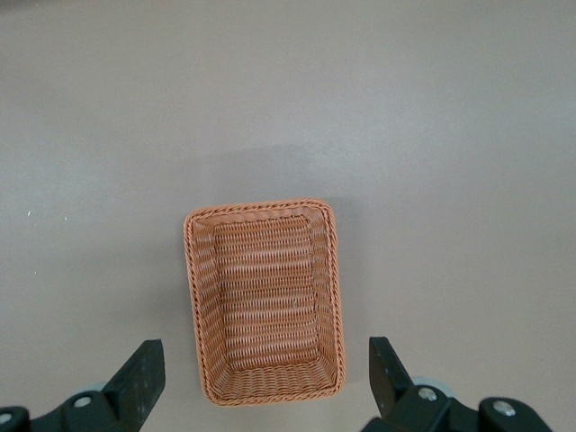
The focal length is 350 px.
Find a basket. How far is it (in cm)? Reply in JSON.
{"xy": [263, 261], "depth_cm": 61.5}
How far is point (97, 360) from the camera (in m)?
0.641
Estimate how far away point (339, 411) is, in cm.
64.6
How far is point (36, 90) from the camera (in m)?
0.599
